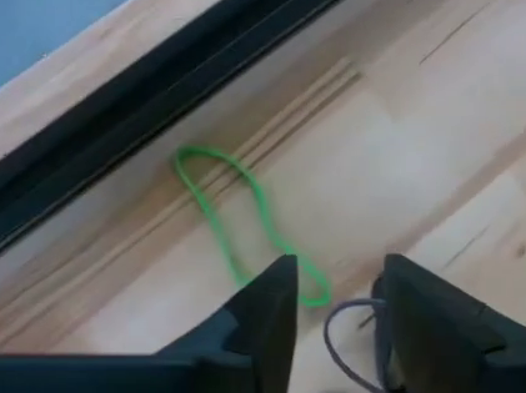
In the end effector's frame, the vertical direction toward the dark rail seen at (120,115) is up.
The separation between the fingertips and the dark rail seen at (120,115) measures 0.088 metres.
